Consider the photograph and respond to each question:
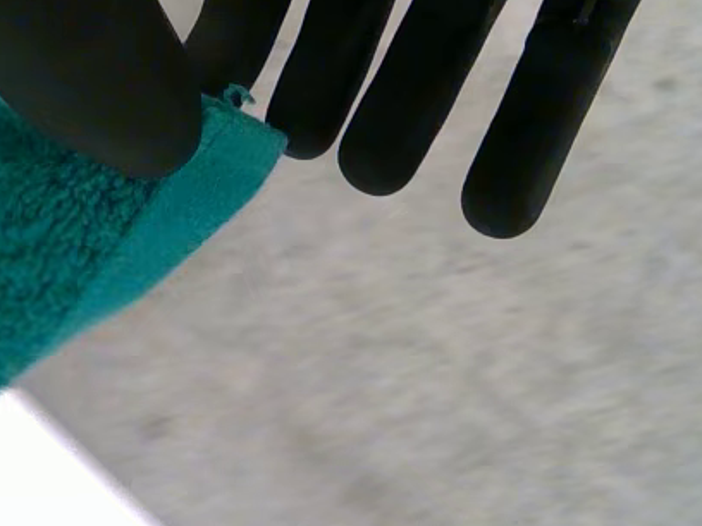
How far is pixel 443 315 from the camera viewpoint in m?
0.616

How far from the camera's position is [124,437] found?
2.138ft

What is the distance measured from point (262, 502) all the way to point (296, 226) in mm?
258

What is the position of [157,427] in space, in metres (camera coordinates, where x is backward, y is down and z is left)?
(-0.648, 0.157, 0.186)

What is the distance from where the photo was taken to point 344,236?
624mm

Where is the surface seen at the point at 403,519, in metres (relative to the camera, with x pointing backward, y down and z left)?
(-0.624, 0.227, -0.045)

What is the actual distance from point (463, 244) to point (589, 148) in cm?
13.5

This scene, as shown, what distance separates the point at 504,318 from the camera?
2.000 feet

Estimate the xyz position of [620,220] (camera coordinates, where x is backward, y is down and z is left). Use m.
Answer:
(-0.595, -0.037, -0.228)

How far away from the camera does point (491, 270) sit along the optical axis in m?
0.610

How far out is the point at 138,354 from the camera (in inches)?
25.51

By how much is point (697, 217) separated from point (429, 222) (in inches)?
8.69

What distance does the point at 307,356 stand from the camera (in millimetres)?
631

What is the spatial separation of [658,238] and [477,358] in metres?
0.182

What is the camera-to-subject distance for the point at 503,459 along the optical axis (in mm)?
613

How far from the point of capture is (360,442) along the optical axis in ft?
2.056

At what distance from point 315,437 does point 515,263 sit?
0.780ft

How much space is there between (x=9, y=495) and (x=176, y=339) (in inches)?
7.52
